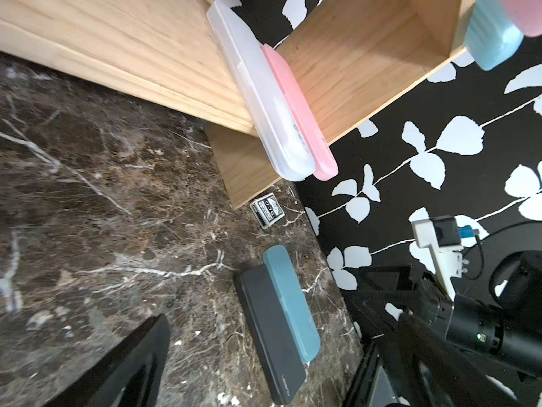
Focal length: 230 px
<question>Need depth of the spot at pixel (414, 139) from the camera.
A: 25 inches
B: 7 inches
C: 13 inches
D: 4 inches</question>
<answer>A</answer>
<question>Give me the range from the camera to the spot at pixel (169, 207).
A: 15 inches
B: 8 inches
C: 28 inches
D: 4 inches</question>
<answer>A</answer>
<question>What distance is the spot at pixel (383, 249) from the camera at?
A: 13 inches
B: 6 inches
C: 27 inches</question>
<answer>C</answer>
